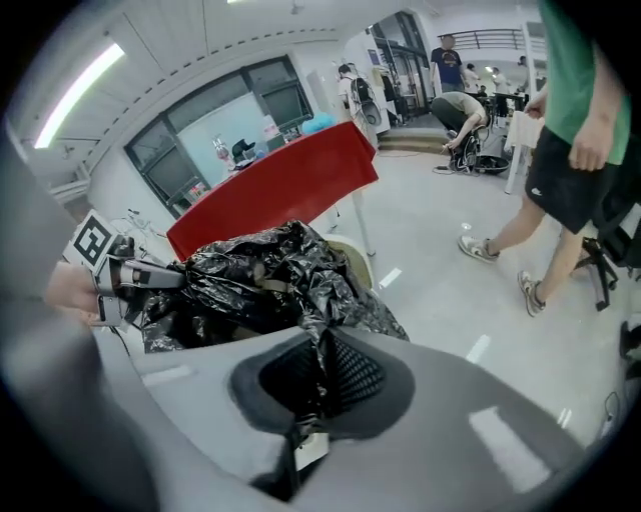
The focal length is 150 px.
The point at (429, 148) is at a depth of 187.0 cm.
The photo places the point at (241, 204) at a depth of 45.8 cm.
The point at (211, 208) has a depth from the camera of 41.6 cm.
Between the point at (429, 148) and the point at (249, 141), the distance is 325.6 cm.
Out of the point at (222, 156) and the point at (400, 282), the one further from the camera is the point at (400, 282).
